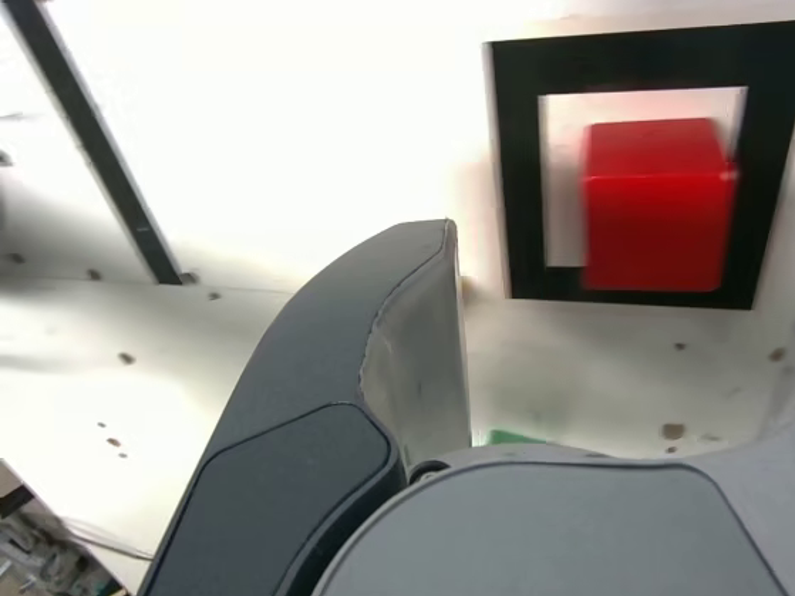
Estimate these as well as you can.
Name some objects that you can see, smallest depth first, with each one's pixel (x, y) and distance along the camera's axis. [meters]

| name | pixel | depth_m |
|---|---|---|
| red cube | [659, 195] | 0.156 |
| green object | [497, 437] | 0.299 |

